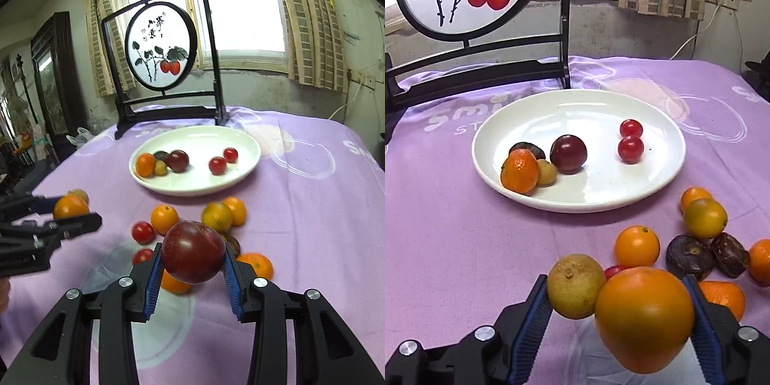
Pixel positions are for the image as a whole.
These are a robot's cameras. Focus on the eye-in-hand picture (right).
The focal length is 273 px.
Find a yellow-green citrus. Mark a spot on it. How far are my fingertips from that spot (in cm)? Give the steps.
Where the fingertips would meet: pixel (615, 285), depth ≈ 13.1 cm
Yellow-green citrus: pixel (576, 285), depth ≈ 10.1 cm
Forward = object depth - fingertip depth = 10.1 - 13.1 = -3.0 cm
Right of the fingertips ≈ -1.5 cm
Down from the fingertips ≈ -0.7 cm
Total distance = √(forward² + right² + down²) = √((-3.0)² + (-1.5)² + (-0.7)²) = 3.4 cm
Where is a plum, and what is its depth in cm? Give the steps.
Location: (569, 153)
Edge pixels: (568, 134), (568, 174)
Apparent size = 174 - 134 = 40 px
True size ≈ 4.3 cm
Depth = focal length × true size / apparent size = 273 × 4.3 / 40 = 29.3 cm
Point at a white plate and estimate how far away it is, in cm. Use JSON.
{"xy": [584, 117], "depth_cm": 38.0}
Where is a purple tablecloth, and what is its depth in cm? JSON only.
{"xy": [420, 232], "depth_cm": 23.0}
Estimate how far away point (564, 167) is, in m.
0.286
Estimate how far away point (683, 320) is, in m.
0.090
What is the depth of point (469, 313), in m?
0.188
